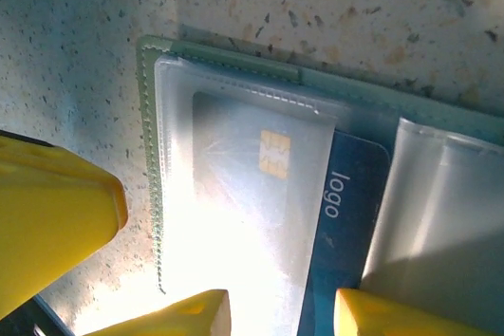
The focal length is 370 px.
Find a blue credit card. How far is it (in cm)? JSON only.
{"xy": [358, 165], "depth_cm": 8.2}
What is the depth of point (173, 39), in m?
0.114
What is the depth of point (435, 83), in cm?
7.2
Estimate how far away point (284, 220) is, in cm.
10.1
